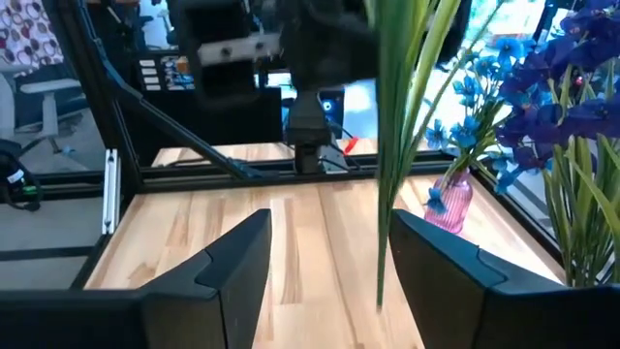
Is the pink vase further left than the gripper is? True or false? false
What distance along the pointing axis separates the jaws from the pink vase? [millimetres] Roughly 354 mm ahead of the tips.
